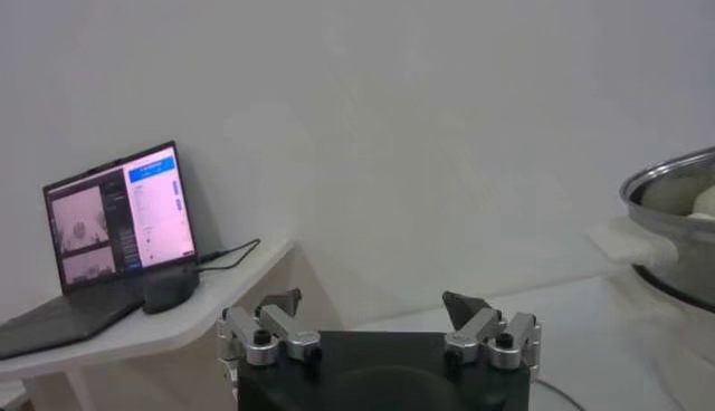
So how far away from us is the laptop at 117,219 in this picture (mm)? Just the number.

756

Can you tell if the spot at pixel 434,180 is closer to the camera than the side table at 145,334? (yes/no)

No

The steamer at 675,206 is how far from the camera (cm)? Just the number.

38.8

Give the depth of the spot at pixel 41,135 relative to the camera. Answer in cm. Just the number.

79.6

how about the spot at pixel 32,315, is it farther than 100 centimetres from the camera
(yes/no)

No

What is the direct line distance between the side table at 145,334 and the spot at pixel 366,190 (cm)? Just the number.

40.5

